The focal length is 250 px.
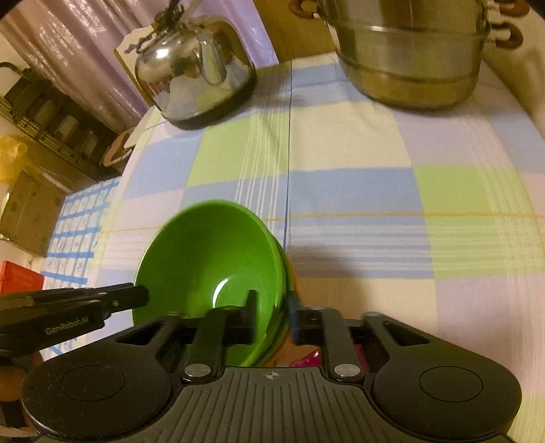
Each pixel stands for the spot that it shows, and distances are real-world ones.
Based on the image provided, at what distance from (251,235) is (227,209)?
0.086ft

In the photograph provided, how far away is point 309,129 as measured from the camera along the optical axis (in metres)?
0.36

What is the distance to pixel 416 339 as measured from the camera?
0.231ft

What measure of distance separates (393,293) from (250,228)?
162 mm

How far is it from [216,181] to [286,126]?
0.14m

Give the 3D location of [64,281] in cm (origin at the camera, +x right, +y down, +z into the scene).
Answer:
(-96.0, 21.4, 88.0)

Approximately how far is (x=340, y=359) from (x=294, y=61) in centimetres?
59.1

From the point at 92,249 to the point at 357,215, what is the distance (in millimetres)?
1028

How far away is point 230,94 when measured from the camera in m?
0.41

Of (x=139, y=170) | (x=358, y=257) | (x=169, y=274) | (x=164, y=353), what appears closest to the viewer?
(x=164, y=353)

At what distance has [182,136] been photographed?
0.47 meters

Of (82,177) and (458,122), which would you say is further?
(82,177)

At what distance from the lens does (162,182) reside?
16.88 inches

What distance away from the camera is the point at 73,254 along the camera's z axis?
0.93 metres

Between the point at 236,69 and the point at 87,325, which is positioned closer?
the point at 87,325

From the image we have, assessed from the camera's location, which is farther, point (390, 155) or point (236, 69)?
point (236, 69)

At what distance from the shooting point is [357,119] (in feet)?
1.13

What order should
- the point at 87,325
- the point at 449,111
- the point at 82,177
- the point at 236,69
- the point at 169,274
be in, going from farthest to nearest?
the point at 82,177 → the point at 236,69 → the point at 449,111 → the point at 169,274 → the point at 87,325

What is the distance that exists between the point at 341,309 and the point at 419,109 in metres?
0.32

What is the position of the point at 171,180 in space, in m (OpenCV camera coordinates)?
(-0.177, -0.098, 0.421)

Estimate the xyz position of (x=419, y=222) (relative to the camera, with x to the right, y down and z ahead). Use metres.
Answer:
(0.167, -0.015, 0.252)

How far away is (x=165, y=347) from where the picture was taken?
2.71 inches

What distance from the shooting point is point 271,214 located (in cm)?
32.4
